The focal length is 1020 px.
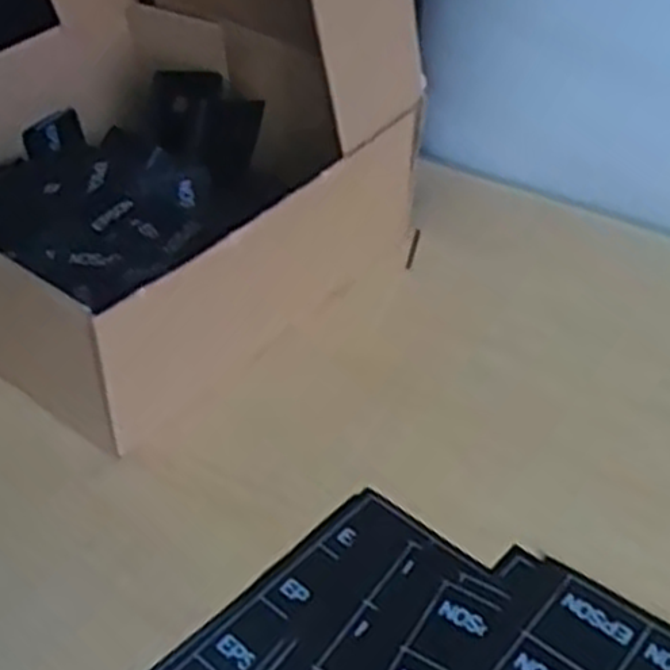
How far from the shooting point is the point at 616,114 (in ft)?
2.435

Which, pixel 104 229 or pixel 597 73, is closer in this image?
pixel 104 229

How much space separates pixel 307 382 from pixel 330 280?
6.8cm

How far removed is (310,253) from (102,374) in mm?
153

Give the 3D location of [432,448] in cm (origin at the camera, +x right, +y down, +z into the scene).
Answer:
(5.2, 6.0, 55.2)

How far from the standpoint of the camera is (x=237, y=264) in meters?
0.543

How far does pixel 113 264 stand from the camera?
62.2cm

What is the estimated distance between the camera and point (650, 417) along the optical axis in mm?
560

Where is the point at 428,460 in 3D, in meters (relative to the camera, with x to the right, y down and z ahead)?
(0.049, 0.066, 0.547)

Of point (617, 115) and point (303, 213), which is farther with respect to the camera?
point (617, 115)

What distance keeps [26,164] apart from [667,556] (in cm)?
49.8

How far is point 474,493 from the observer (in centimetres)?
53.4

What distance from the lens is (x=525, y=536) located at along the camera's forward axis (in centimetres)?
51.3

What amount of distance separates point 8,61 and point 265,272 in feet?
0.867

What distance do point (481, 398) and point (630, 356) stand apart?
8.8 centimetres

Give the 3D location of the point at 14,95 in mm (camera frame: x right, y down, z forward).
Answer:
(-223, -166, 695)

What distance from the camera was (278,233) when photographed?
558 millimetres

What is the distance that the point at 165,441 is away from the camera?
0.542 metres

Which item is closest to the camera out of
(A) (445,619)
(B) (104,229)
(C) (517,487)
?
(A) (445,619)

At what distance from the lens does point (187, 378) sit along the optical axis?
1.836ft

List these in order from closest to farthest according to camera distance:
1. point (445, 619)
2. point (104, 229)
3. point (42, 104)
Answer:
point (445, 619), point (104, 229), point (42, 104)

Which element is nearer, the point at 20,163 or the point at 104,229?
the point at 104,229

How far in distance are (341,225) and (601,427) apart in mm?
187
